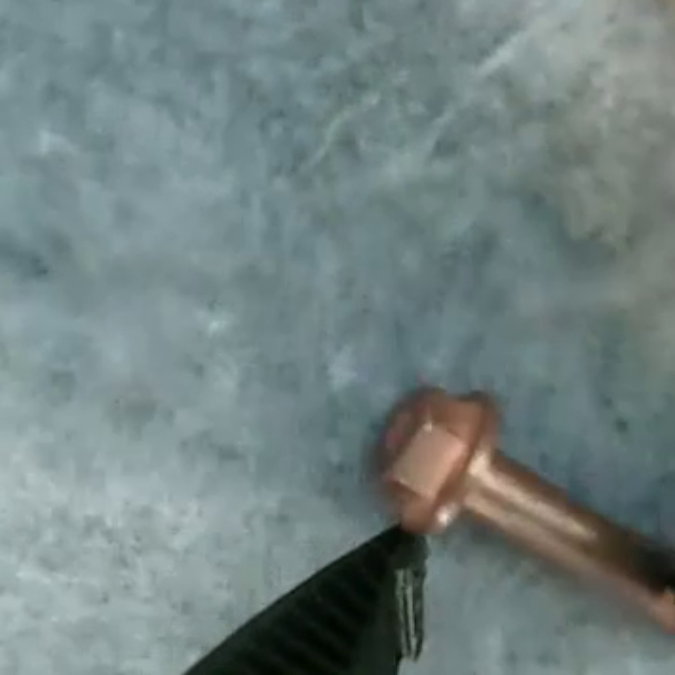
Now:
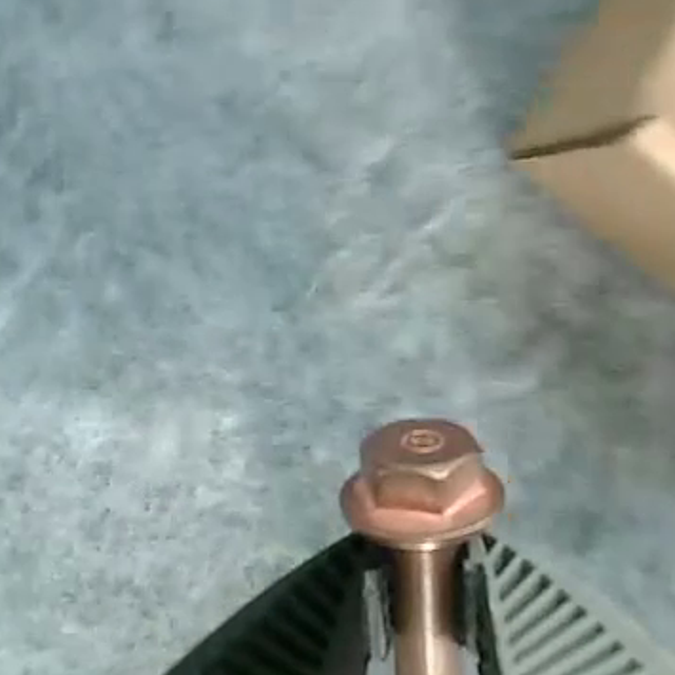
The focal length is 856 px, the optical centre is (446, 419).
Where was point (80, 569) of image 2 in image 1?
[40, 503]
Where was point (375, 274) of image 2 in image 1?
[417, 127]
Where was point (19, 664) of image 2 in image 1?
out of view
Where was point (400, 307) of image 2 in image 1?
[450, 176]
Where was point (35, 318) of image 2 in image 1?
out of view
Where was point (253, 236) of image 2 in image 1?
[245, 65]
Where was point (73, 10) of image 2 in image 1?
out of view
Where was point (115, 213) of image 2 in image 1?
[54, 27]
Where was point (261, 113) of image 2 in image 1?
out of view
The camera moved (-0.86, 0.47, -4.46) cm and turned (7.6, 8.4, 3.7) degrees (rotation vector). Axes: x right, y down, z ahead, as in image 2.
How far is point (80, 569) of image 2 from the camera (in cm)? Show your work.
In image 1: (40, 503)
Lens distortion: small
Corrected for the turn = (40, 503) rotated by (-7.6, -8.4, -3.7) degrees = (-129, 666)
Disparity in x = -129 - 80 = -209 px
Pixels from centre = -129 - 446 = -575 px
Depth = (focal length * move right - pixels from centre * move ahead) / disparity = (856 * (-0.86) - (-575) * (-4.46)) / (-209) = (-736.16 - 2564.5) / (-209) = -3300.66 / (-209) = 15.8 cm
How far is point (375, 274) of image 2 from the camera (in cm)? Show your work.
In image 1: (417, 127)
Lens distortion: small
Corrected for the turn = (417, 127) rotated by (-7.6, -8.4, -3.7) degrees = (278, 252)
Disparity in x = 278 - 375 = -97 px
Pixels from centre = 278 - 446 = -168 px
Depth = (focal length * move right - pixels from centre * move ahead) / disparity = (856 * (-0.86) - (-168) * (-4.46)) / (-97) = (-736.16 - 749.28) / (-97) = -1485.44 / (-97) = 15.3 cm
